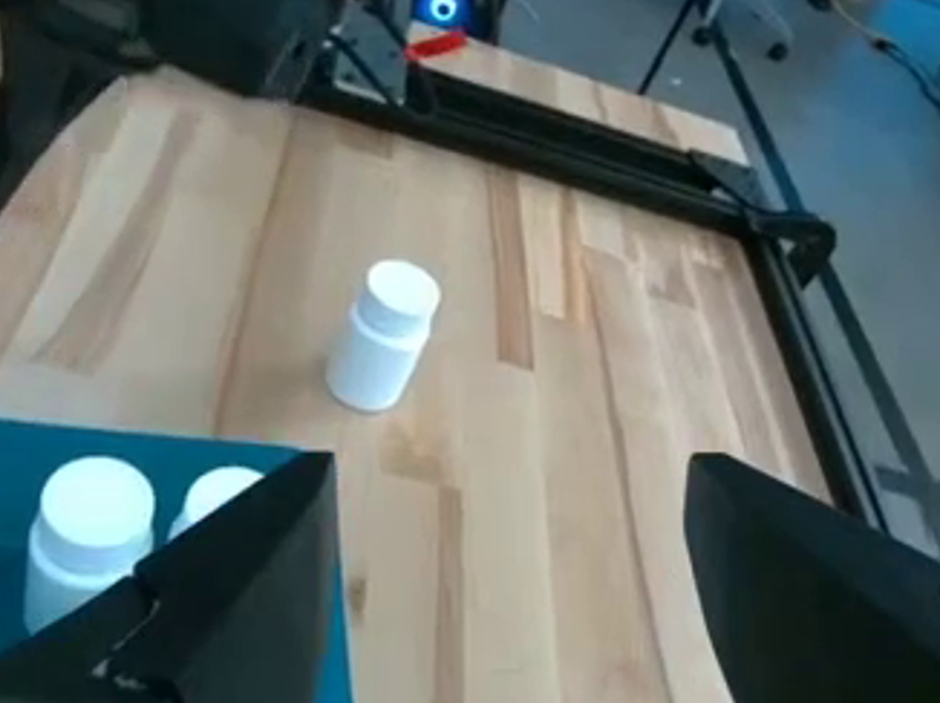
* **depth to the round cap near (93, 534) (millimeters):** 300
* **the round cap near (93, 534) width, estimated (millimeters):** 35
